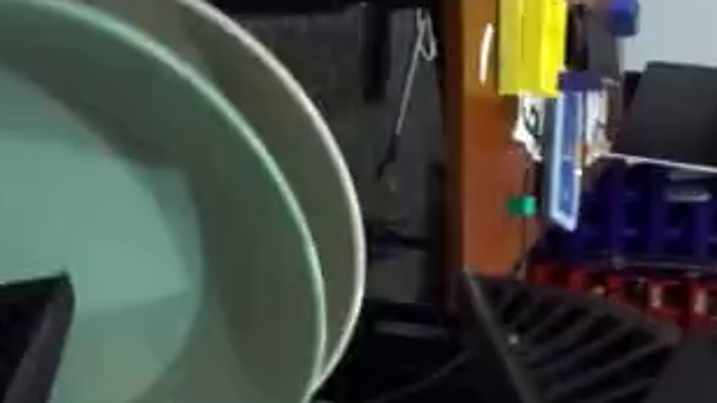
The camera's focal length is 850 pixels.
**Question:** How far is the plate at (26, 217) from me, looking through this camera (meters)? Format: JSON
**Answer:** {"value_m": 0.263}

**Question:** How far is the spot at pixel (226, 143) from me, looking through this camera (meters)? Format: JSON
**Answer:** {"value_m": 0.226}

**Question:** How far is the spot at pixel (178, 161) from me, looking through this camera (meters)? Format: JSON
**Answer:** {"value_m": 0.247}

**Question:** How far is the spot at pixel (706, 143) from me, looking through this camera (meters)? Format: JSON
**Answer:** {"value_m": 2.339}

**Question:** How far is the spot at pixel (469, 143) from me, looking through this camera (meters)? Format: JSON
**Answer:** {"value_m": 1.355}

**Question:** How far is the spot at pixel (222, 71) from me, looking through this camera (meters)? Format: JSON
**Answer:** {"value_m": 0.236}

